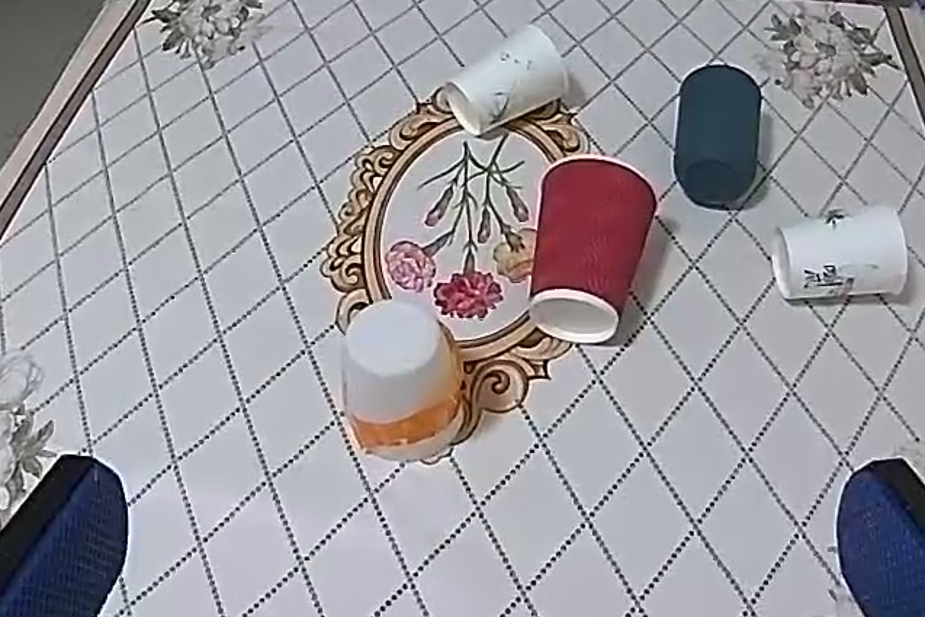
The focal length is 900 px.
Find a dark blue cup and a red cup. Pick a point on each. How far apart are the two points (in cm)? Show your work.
Dark blue cup: pixel (719, 135), depth ≈ 68.3 cm
Red cup: pixel (591, 248), depth ≈ 59.5 cm
Difference in the image plane ≈ 14.2 cm
Depth difference = 68.3 - 59.5 = 8.8 cm
Straight-line distance = √(difference in the image plane² + depth difference²) = √(14.2² + 8.8²) = 16.7 cm
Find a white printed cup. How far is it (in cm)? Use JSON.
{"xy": [842, 251], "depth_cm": 58.9}
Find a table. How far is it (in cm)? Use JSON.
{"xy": [225, 244], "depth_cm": 68.9}
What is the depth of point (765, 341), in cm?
60.1
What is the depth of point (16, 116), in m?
2.011
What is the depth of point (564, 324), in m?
0.599
